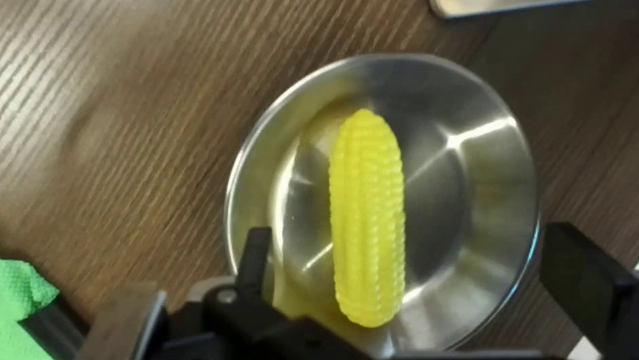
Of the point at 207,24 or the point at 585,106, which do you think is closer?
the point at 207,24

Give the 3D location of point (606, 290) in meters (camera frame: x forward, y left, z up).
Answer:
(0.126, -0.074, -0.028)

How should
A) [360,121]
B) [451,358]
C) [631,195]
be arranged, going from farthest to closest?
[631,195], [360,121], [451,358]

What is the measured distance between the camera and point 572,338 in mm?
274

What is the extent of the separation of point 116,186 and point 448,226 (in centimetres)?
15.7

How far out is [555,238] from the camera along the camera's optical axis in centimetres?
15.3

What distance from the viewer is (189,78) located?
0.21 metres

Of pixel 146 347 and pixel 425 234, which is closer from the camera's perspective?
pixel 146 347

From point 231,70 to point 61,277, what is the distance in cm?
11.9

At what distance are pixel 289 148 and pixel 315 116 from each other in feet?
0.06

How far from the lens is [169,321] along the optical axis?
0.11 meters

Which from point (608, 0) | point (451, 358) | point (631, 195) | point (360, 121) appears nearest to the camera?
point (451, 358)

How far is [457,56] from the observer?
0.23 meters

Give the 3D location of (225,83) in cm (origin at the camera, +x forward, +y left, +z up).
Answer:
(21.6, 4.1, 4.2)

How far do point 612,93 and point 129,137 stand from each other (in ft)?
0.76

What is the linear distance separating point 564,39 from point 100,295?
0.810 ft

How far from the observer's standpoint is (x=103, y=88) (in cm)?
20.8

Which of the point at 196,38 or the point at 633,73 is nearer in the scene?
the point at 196,38

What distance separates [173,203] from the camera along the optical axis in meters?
0.22

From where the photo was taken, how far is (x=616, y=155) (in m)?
0.26

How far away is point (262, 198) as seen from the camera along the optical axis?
0.22 metres

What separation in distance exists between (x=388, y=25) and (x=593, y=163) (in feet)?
0.42

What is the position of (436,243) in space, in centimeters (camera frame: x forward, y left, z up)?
(24.7, -5.9, -3.2)
